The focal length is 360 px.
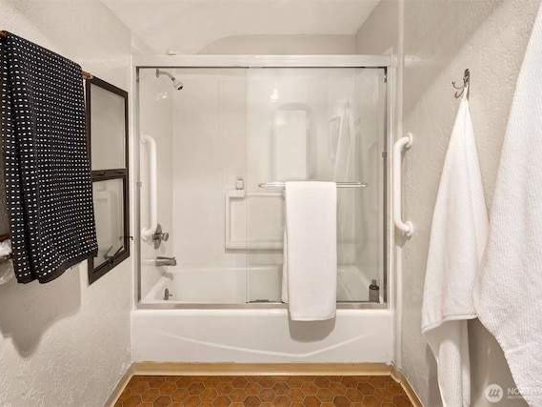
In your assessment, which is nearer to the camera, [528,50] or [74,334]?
[528,50]

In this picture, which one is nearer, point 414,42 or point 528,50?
point 528,50

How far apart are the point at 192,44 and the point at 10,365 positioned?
2348mm

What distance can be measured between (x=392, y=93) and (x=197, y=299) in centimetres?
163

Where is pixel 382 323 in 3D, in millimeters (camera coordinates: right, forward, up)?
(640, 2055, -690)

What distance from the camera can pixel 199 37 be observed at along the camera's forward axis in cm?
266

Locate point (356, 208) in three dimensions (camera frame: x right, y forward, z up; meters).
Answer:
(0.49, 2.05, -0.03)

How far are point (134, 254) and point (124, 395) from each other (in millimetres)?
738

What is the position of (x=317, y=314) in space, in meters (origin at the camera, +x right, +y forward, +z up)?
(0.25, 1.94, -0.60)

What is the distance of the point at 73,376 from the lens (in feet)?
4.72

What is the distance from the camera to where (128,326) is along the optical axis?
2.03 meters

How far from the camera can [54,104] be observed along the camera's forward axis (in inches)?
44.4

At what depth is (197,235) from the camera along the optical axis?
264 centimetres

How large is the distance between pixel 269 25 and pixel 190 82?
90 cm

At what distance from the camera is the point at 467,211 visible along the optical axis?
1163 mm

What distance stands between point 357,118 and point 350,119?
0.16 feet

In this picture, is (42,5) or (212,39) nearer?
(42,5)

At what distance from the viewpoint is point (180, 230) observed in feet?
8.64

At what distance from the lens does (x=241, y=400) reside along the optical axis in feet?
5.92

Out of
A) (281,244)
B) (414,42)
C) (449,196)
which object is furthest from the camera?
(281,244)

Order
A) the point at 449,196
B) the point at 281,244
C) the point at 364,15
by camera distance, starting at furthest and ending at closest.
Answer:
the point at 364,15 > the point at 281,244 > the point at 449,196

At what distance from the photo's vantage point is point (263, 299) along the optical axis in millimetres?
2072

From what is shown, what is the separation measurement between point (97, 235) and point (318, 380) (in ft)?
4.59
